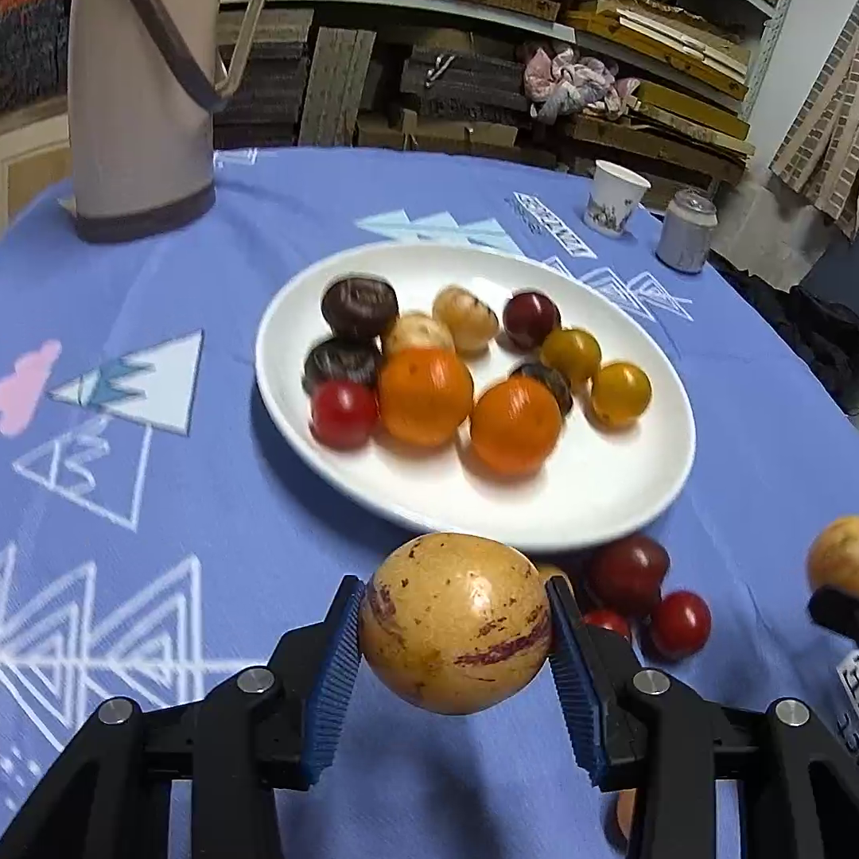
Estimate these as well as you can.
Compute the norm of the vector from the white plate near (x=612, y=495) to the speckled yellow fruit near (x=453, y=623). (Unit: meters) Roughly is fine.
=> 0.18 m
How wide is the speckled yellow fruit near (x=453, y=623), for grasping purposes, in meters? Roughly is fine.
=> 0.04 m
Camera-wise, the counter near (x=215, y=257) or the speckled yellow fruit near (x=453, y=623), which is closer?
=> the speckled yellow fruit
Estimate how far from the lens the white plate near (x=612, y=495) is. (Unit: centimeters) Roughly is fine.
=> 25 cm
